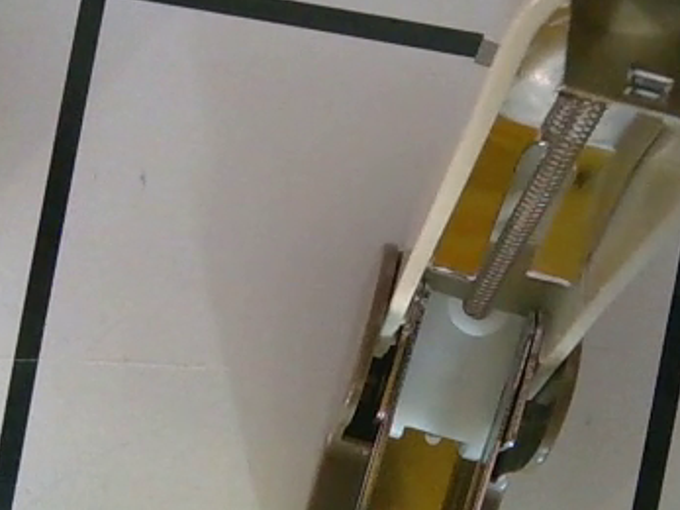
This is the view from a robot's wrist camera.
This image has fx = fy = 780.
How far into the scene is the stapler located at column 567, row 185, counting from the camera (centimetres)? 7.4 cm, roughly.
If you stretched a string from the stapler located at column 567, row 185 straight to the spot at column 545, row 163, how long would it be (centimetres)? Just about 0.8 cm.
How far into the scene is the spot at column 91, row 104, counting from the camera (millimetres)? The depth is 122 mm.
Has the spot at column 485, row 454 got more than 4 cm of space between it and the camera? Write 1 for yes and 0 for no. 1
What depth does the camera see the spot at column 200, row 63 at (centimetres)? 12.3 cm from the camera.
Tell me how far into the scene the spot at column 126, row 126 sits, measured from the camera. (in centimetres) 12.2 cm or so.
